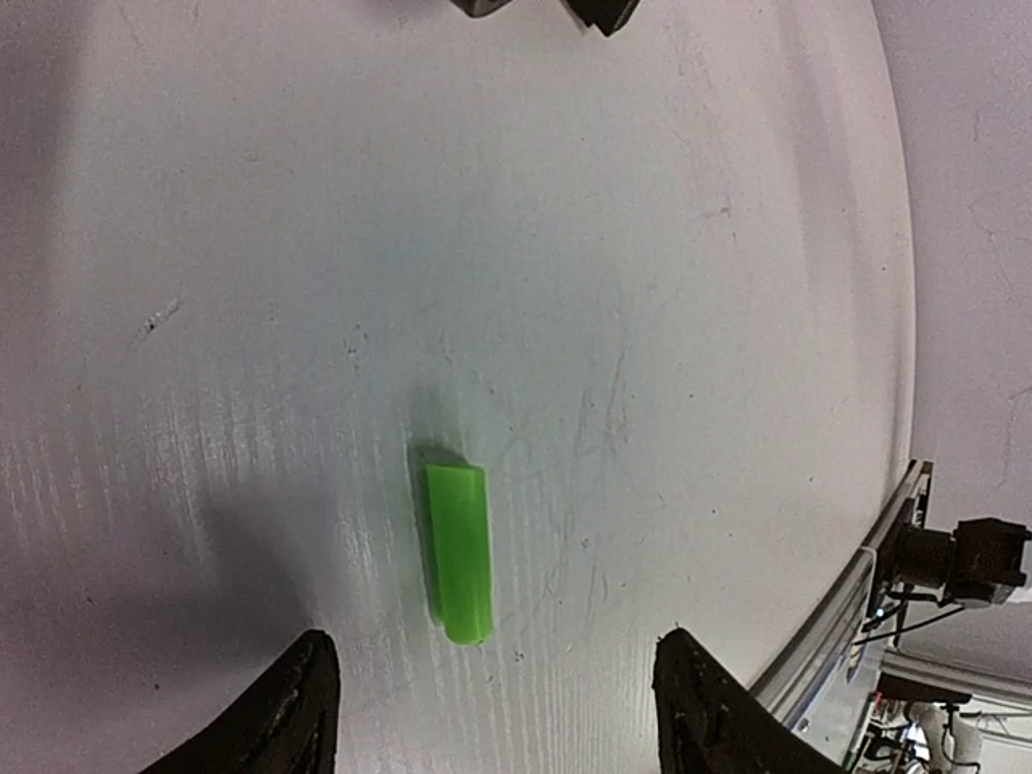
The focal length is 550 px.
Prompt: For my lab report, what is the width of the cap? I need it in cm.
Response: about 1.2 centimetres

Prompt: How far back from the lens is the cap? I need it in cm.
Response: about 11.0 centimetres

